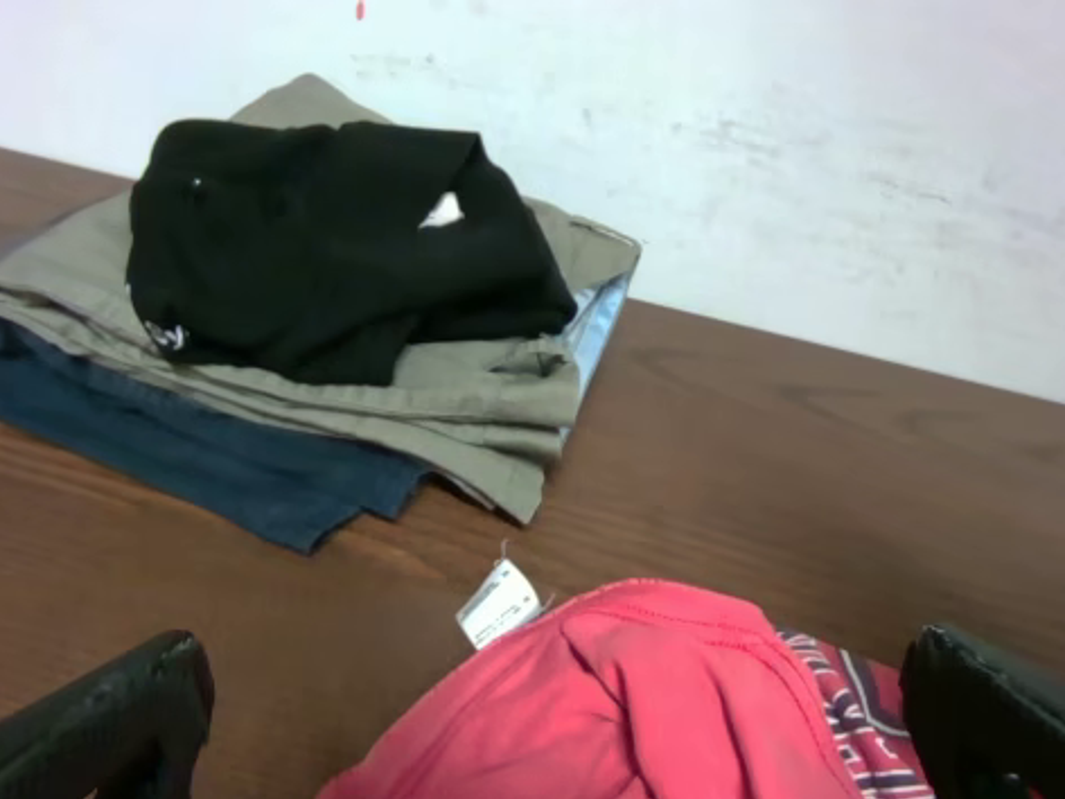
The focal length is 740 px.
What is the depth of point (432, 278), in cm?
34.5
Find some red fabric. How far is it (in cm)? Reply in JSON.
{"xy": [637, 707], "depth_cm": 23.7}
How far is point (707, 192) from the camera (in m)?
0.560
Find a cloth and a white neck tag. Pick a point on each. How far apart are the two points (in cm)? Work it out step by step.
Cloth: pixel (287, 484), depth ≈ 32.5 cm
White neck tag: pixel (502, 608), depth ≈ 30.9 cm
Offset in the image plane ≈ 10.9 cm
Depth offset = 32.5 - 30.9 = 1.6 cm
Total distance = sqrt(offset in the image plane^2 + depth offset^2) = sqrt(10.9^2 + 1.6^2) = 11.0 cm
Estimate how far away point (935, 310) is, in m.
0.594
